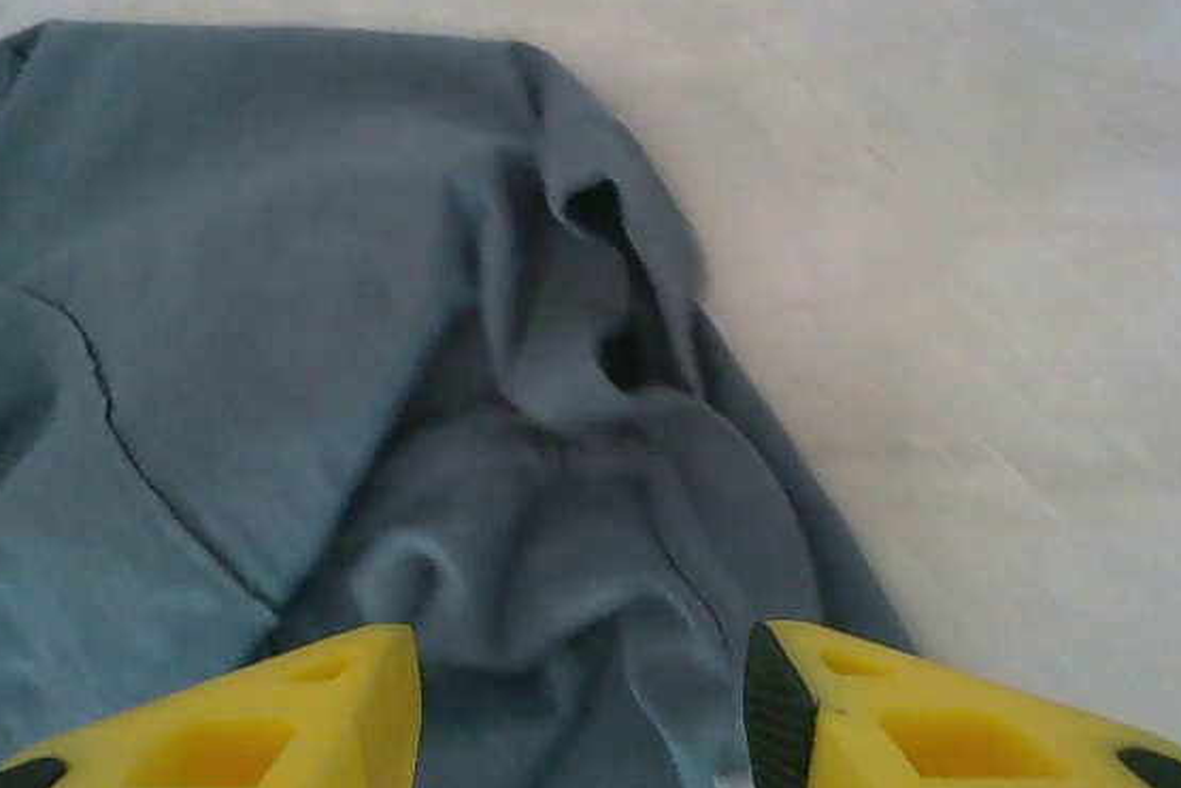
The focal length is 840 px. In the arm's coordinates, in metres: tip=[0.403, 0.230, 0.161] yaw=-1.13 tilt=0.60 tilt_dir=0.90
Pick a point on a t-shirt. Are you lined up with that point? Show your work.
T-shirt: at (260, 265)
Where the gripper would land if lowered straight down: (724, 520)
Gap right in the image: about -0.132 m
Gap up in the image: about 0.073 m
Image right, in the arm's axes = (cos(yaw), sin(yaw)) = (cos(-1.13), sin(-1.13)) = (0.427, -0.904)
Image up, in the arm's axes = (-sin(yaw), cos(yaw)) = (0.904, 0.427)
Move = gap right * image right + gap up * image up = -0.132 * (0.427, -0.904) + 0.073 * (0.904, 0.427) = (0.010, 0.150) m
Target = tip + move = (0.403, 0.230) + (0.010, 0.150) = (0.413, 0.380) m
Length of the move = sqrt(0.010^2 + 0.150^2) = 0.150 m
Lined up (within 0.02 m)? 0.150 >= 0.02, so no
